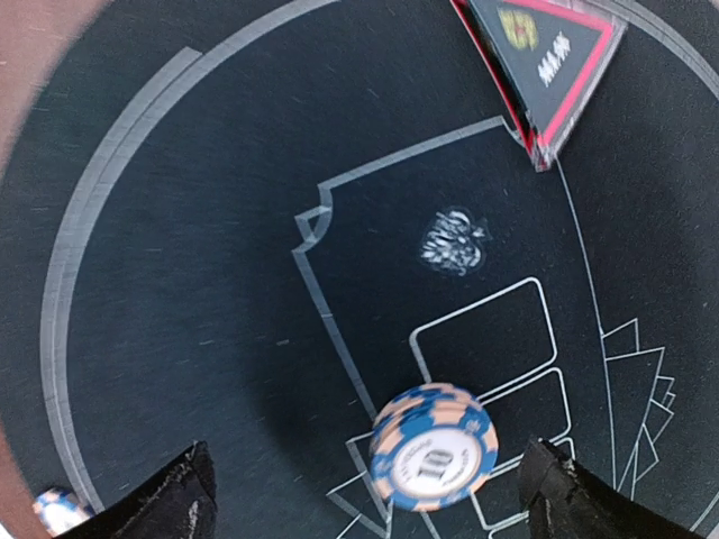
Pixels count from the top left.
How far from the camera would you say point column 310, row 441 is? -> 4.7 in
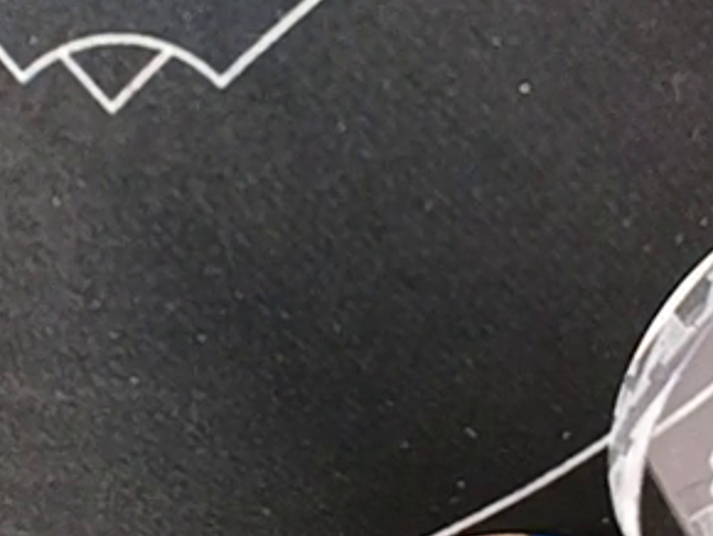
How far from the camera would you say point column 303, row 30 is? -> 3.0 in
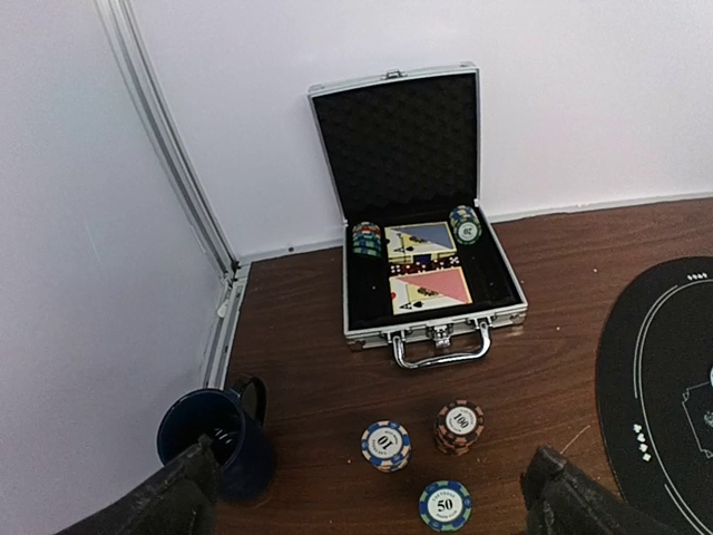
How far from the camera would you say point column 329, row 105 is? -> 16.2 in
